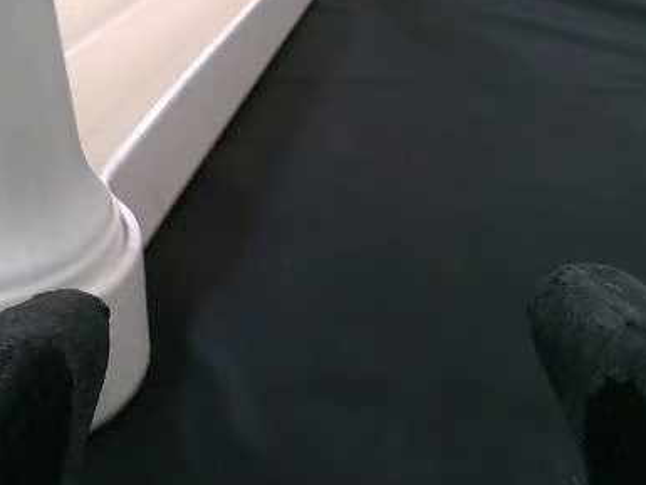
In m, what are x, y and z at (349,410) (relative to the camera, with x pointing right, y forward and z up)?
(0.006, 0.168, -0.040)

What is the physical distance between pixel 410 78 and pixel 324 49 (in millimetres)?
58

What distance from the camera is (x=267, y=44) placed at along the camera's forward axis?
1.078 ft

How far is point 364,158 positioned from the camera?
0.278 metres

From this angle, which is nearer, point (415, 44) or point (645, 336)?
point (645, 336)

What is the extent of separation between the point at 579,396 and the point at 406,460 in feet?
0.246

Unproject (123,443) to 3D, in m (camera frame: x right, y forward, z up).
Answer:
(-0.045, 0.154, -0.046)

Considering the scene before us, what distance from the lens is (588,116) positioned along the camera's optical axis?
31.9 centimetres

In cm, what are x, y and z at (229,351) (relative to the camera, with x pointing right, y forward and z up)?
(-2.5, 18.2, -2.9)

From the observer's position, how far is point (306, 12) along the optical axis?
444 mm

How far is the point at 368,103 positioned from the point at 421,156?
0.056 meters

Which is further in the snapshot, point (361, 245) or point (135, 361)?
point (361, 245)

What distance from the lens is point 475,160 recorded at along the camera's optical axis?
0.280 meters

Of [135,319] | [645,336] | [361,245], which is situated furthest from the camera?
[361,245]

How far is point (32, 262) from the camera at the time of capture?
125 mm

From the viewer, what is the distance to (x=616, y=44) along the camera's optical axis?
0.405 m

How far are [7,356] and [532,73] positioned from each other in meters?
0.340

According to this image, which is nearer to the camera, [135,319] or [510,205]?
[135,319]

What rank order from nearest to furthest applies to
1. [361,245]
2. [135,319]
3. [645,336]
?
1. [645,336]
2. [135,319]
3. [361,245]

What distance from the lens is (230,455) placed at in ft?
0.505

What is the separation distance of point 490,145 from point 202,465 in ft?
0.632

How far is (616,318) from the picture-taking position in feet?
0.274
